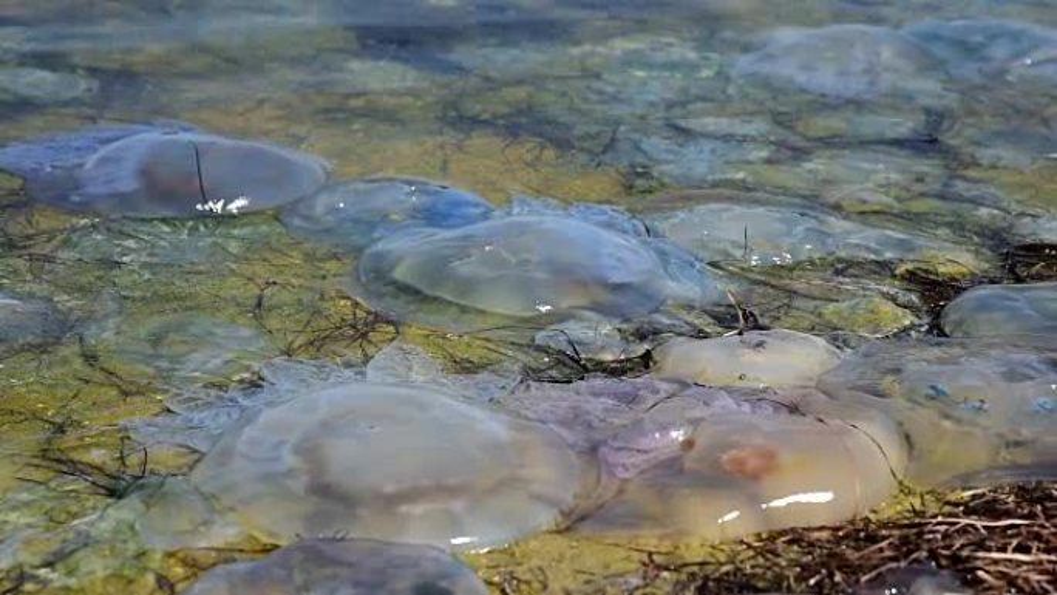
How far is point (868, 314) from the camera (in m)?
3.955
